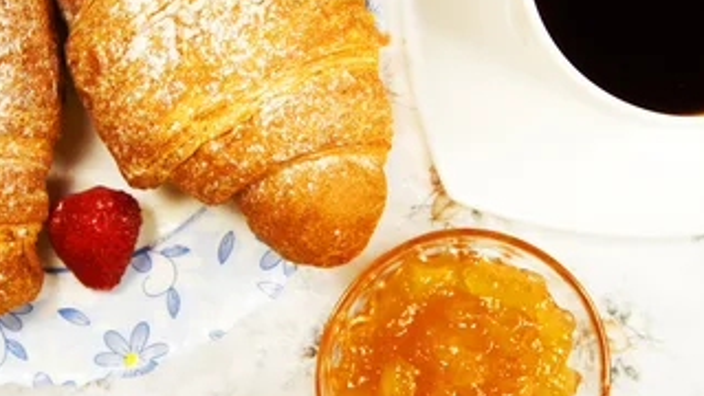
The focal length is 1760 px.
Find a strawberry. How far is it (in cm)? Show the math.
Pixel: (95, 234)
Edge pixels: (95, 188), (97, 289)
Apparent size = sqrt((97 - 95)**2 + (289 - 188)**2) = 101 px
Real size ~ 3.0 cm
Depth = focal length * real size / apparent size = 1760 * 3.0 / 101 = 52.3 cm
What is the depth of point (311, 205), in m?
0.492
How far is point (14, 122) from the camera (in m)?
0.500
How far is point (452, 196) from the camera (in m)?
0.532
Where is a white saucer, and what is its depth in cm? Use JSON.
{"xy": [581, 137], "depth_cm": 52.8}
